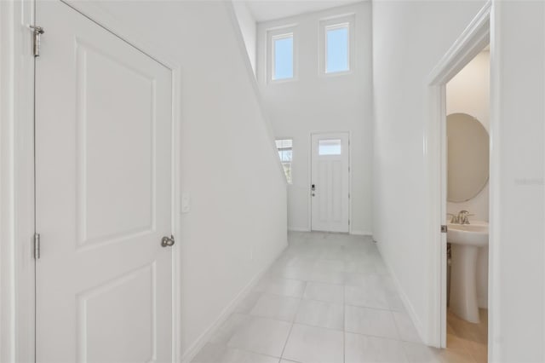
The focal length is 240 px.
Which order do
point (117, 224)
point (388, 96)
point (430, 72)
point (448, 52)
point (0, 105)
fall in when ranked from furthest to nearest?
1. point (388, 96)
2. point (430, 72)
3. point (448, 52)
4. point (117, 224)
5. point (0, 105)

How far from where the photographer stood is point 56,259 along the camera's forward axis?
2.88 ft

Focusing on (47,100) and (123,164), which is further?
(123,164)

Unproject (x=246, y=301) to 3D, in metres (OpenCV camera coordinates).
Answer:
(-0.26, 1.20, 2.41)

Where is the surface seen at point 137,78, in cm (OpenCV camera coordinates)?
(-68, -52, 121)

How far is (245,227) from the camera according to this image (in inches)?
101

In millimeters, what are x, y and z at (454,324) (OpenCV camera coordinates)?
(1551, 1216, 2047)

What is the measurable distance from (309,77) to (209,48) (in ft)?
13.9

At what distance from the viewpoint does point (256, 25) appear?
6.08 metres

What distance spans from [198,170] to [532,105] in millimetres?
1704

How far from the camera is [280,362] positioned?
1.62 meters

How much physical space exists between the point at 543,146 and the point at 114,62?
5.48ft

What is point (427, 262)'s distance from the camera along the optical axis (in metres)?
1.79

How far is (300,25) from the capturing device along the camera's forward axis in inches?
225

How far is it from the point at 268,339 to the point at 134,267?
120 cm

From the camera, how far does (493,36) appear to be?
38.8 inches

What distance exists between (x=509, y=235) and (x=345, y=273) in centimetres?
240

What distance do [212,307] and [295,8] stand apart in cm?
617

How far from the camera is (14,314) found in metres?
0.75

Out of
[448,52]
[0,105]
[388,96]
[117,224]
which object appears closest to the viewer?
[0,105]

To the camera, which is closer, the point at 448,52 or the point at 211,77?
the point at 448,52

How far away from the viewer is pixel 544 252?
76cm
